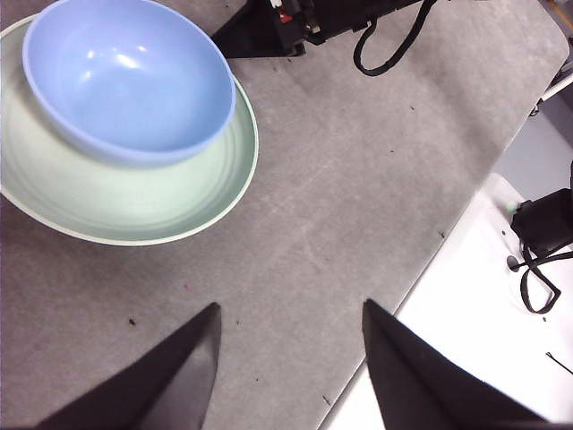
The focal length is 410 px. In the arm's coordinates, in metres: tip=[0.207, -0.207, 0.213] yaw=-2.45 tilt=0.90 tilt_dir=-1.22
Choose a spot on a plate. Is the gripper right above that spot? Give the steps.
Plate: at (94, 201)
Going straight down, the gripper lands at: (187, 376)
Error right in the image ≈ -0.080 m
Error up in the image ≈ 0.108 m
Image right, in the arm's axes = (cos(yaw), sin(yaw)) = (cos(-2.45), sin(-2.45)) = (-0.770, -0.638)
Image up, in the arm's axes = (-sin(yaw), cos(yaw)) = (0.638, -0.770)
Move = error right × image right + error up × image up = -0.080 × (-0.770, -0.638) + 0.108 × (0.638, -0.770) = (0.131, -0.032) m
Goal = tip + move = (0.207, -0.207) + (0.131, -0.032) = (0.338, -0.239) m
Length of the move = √(0.131² + (-0.032)²) = 0.135 m
Lined up (within 0.02 m)? 0.135 ≥ 0.02, so no
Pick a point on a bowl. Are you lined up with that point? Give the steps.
Bowl: at (132, 82)
Going straight down, the gripper lands at: (187, 376)
Error right in the image ≈ -0.072 m
Error up in the image ≈ 0.206 m
Image right, in the arm's axes = (cos(yaw), sin(yaw)) = (cos(-2.45), sin(-2.45)) = (-0.770, -0.638)
Image up, in the arm's axes = (-sin(yaw), cos(yaw)) = (0.638, -0.770)
Move = error right × image right + error up × image up = -0.072 × (-0.770, -0.638) + 0.206 × (0.638, -0.770) = (0.187, -0.113) m
Goal = tip + move = (0.207, -0.207) + (0.187, -0.113) = (0.394, -0.320) m
Length of the move = √(0.187² + (-0.113)²) = 0.218 m
Lined up (within 0.02 m)? 0.218 ≥ 0.02, so no
